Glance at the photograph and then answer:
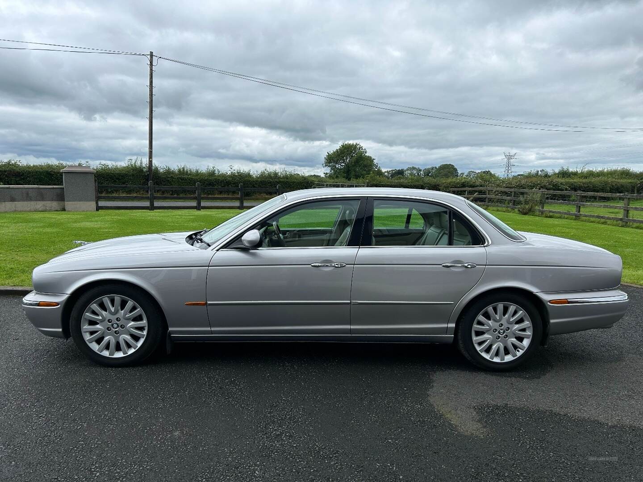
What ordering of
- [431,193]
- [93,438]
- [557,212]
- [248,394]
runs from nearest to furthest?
[93,438] < [248,394] < [431,193] < [557,212]

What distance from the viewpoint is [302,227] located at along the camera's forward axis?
428 centimetres

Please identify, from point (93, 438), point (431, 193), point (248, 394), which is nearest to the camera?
point (93, 438)

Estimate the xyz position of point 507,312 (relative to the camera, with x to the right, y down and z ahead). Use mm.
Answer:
(1544, 593, 3857)

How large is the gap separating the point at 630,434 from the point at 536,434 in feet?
1.94

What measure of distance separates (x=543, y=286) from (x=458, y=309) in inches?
28.4

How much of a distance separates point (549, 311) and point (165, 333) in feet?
10.5

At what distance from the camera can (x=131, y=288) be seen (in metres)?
3.78

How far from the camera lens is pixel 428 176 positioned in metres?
44.3

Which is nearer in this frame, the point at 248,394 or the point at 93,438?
the point at 93,438

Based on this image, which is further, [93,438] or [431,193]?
[431,193]

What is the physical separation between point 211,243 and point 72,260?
116cm

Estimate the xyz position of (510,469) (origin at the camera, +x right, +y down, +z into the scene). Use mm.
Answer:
(1034, 1249, 2535)

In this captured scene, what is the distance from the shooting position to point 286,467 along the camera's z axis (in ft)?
8.28

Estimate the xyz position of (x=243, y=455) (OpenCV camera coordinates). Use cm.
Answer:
(-44, 121, 262)

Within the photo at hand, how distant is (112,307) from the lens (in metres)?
3.79

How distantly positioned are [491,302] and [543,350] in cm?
117

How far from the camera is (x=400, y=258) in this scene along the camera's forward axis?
3777 mm

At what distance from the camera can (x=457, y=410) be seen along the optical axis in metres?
3.20

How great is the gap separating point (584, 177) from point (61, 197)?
34.7 metres

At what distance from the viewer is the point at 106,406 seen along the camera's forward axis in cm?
320

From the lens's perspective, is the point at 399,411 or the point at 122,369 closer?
the point at 399,411

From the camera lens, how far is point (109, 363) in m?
3.85
